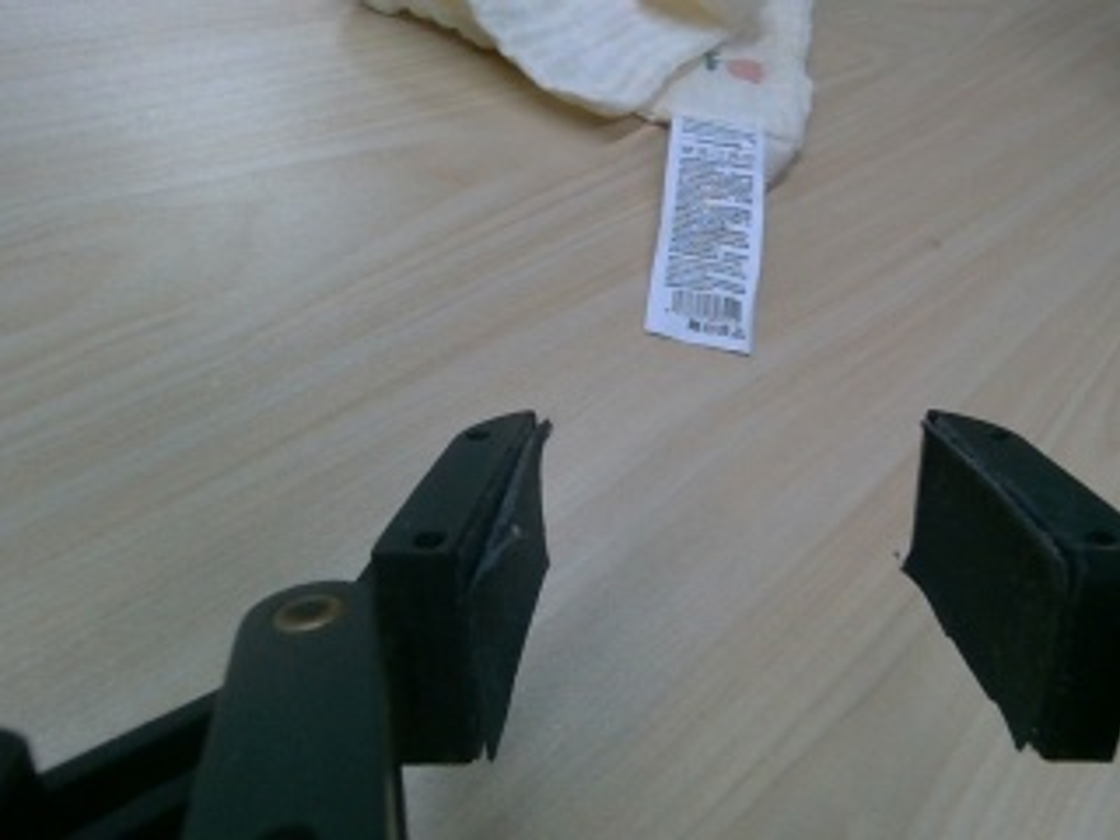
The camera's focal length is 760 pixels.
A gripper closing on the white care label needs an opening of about 2.8 centimetres.
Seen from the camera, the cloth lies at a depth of 25.5 centimetres.
